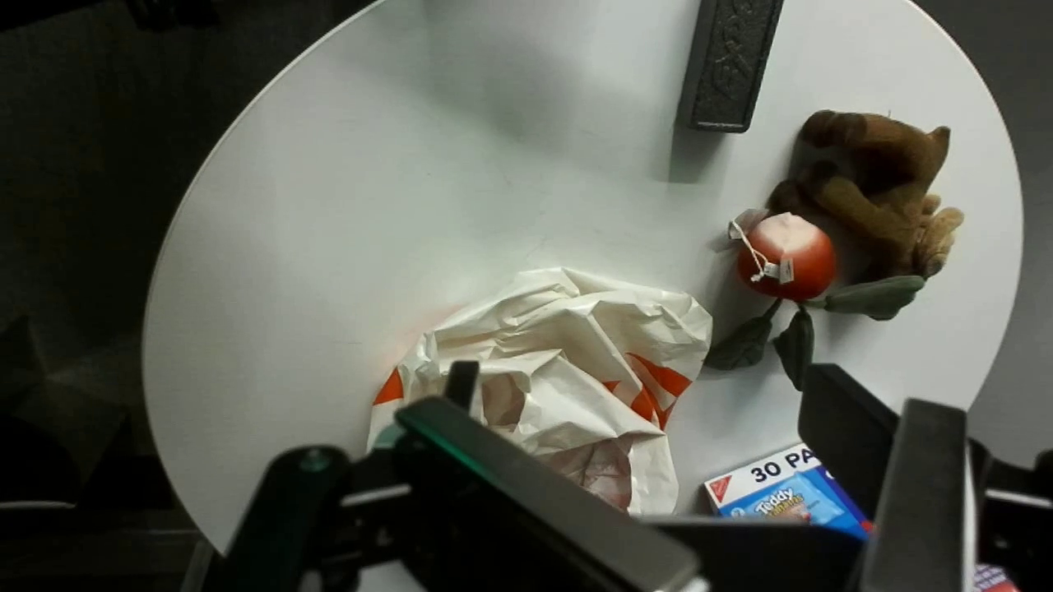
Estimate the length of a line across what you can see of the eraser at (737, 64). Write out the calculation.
Real span: about 5.8 cm
Opposite edges: (690, 55), (764, 70)
Apparent span = sqrt((764 - 690)^2 + (70 - 55)^2) = 76 px
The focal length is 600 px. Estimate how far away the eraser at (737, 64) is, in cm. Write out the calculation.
Depth = focal length * real span / apparent span = 600 * 5.8 / 76 = 45.8 cm
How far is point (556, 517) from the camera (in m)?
0.08
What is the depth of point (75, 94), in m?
1.24
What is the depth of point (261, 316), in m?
0.54
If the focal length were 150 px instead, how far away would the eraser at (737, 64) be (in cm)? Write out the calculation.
Depth = focal length * real span / apparent span = 150 * 5.8 / 76 = 11.4 cm
